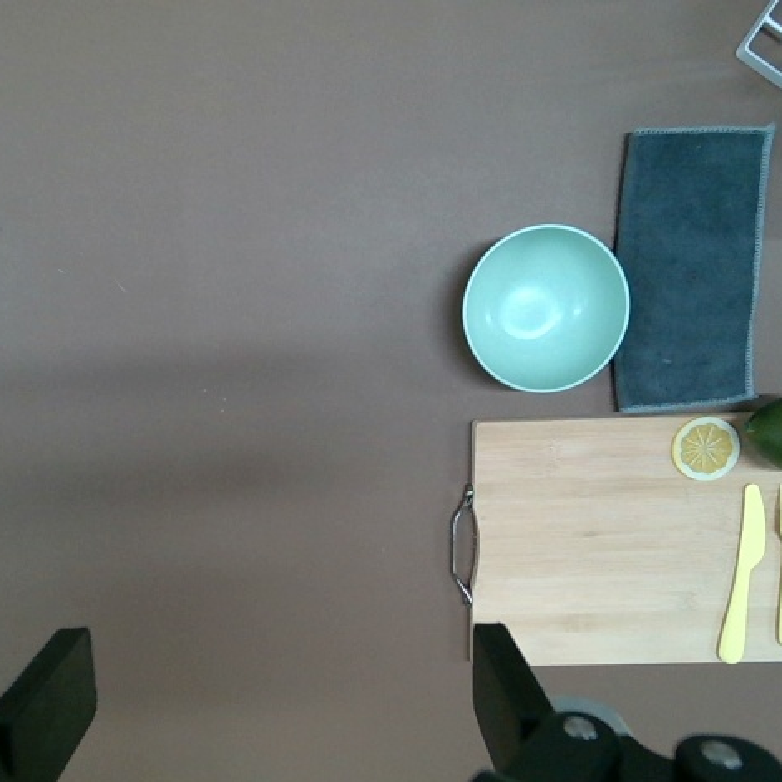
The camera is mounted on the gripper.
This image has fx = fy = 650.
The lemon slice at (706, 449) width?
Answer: 5.9 cm
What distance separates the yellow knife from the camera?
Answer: 57.8 cm
